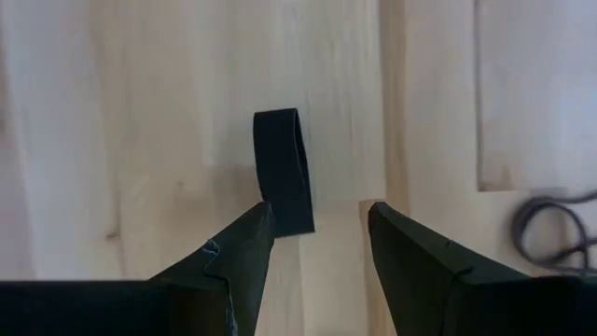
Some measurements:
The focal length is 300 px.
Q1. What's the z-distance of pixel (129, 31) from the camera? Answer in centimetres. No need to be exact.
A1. 14 cm

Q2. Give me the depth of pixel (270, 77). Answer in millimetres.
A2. 143 mm

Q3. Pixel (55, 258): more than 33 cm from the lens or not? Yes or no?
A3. no

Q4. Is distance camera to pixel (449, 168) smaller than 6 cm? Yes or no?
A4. no

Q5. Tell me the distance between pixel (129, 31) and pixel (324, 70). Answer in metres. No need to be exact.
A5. 0.09 m

